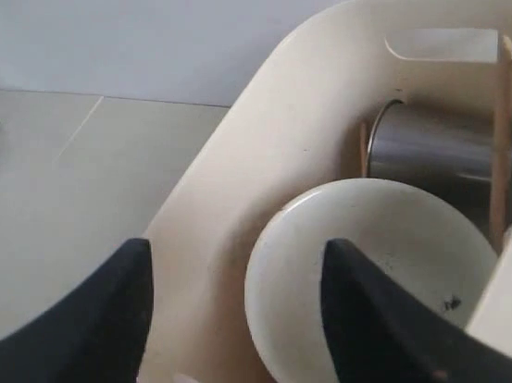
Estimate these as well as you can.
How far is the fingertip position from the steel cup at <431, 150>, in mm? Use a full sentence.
The steel cup at <431, 150> is located 208 millimetres from the end effector's fingertips.
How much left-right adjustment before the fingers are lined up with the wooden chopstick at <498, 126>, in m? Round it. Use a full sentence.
Measured left/right from the fingertips, the wooden chopstick at <498, 126> sits 0.16 metres right.
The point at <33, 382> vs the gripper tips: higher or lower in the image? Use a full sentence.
In the image, the point at <33, 382> appears lower than the gripper tips.
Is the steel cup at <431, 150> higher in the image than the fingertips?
Yes.
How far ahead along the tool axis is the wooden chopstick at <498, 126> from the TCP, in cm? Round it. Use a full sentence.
Projected onto the approach axis, the distance from the fingertips to the wooden chopstick at <498, 126> comes to 15 centimetres.
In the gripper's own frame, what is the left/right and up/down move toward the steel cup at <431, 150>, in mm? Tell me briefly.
Go 123 millimetres right and 30 millimetres down.
